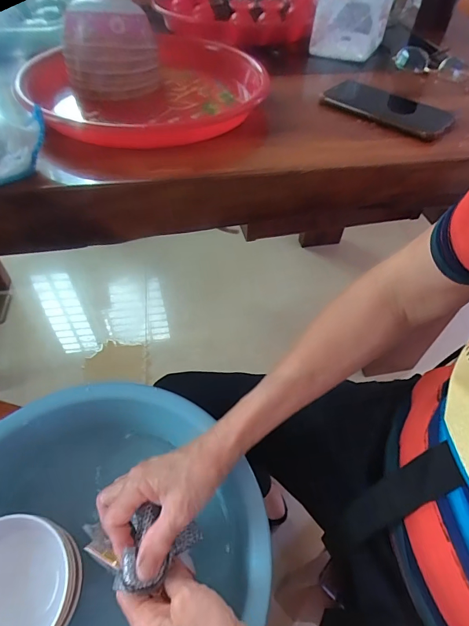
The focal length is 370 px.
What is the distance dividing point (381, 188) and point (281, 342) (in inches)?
36.85

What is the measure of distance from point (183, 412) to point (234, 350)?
0.841m

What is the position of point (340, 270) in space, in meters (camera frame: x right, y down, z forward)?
(0.409, -0.162, 1.439)

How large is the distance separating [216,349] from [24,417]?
0.836 meters

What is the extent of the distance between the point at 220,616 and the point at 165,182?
1.187ft

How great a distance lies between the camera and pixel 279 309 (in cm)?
137.0

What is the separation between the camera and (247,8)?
62.9 centimetres

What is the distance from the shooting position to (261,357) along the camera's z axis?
128.8 cm

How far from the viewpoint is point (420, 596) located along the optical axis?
0.984ft

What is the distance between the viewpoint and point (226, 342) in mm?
1265

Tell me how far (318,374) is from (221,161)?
24.0cm

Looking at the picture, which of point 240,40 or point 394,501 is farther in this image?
point 240,40

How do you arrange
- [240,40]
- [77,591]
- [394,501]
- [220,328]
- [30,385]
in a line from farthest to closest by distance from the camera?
[220,328], [30,385], [240,40], [77,591], [394,501]

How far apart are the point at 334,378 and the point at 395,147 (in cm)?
26.9

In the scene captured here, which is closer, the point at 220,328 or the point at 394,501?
the point at 394,501

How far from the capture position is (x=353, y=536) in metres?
0.365

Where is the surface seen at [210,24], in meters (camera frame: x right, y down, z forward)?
(-0.038, -0.455, 0.589)

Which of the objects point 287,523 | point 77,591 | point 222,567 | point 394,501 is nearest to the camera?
point 394,501

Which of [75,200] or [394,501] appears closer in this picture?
[394,501]

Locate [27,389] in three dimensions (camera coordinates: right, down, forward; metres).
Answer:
(-0.584, 0.217, 1.055)

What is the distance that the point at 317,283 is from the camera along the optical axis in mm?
1428

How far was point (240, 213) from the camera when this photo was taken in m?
0.398

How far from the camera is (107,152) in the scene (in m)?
0.387
